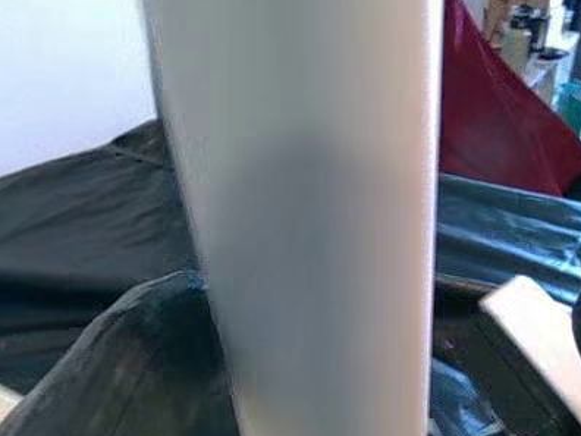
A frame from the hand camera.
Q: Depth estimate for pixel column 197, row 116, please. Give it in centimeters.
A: Roughly 7 cm.
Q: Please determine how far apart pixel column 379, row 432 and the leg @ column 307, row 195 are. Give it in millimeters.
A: Roughly 40 mm.
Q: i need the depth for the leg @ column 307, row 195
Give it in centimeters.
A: Roughly 6 cm.
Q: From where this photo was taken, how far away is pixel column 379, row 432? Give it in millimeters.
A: Roughly 83 mm.
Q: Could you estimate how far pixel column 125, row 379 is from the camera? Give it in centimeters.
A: Roughly 7 cm.
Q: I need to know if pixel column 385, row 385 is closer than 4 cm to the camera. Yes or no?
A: No.
